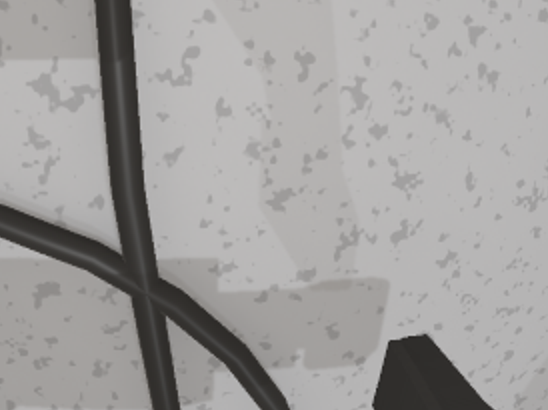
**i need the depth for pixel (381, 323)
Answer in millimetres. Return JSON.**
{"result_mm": 118}

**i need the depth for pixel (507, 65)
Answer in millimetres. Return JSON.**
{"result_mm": 103}

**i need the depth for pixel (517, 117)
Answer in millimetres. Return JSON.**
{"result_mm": 107}

